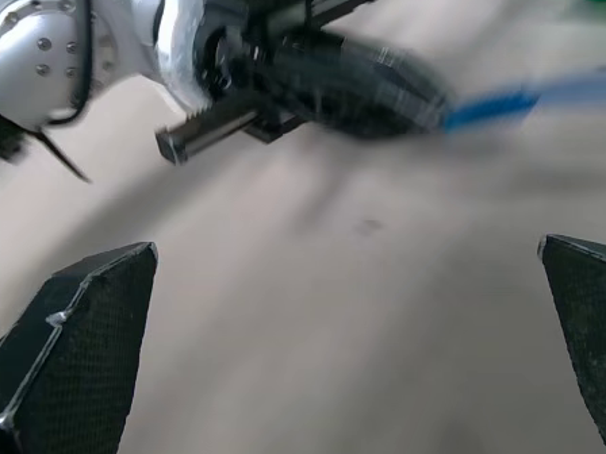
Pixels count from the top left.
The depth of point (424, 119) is 164 millimeters.
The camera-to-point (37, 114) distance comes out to 246 millimeters.
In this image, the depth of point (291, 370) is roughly 167 millimeters.
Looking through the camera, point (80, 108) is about 253 millimeters away.
